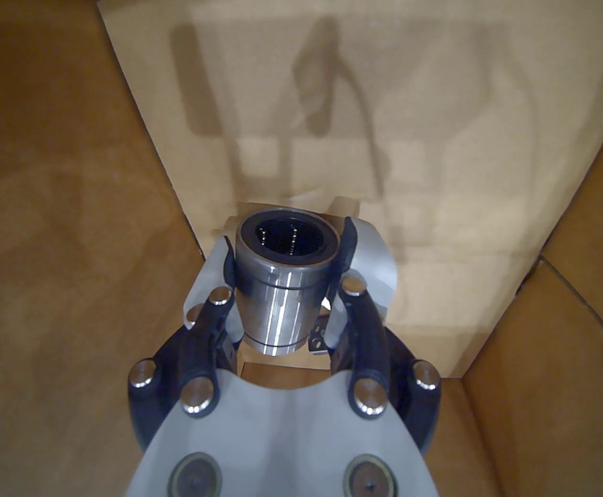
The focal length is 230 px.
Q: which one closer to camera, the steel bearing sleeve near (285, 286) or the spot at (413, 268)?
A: The steel bearing sleeve near (285, 286)
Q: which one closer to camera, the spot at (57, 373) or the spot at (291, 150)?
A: The spot at (57, 373)
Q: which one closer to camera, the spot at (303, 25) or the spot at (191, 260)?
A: The spot at (303, 25)
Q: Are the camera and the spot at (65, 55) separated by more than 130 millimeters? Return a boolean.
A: False
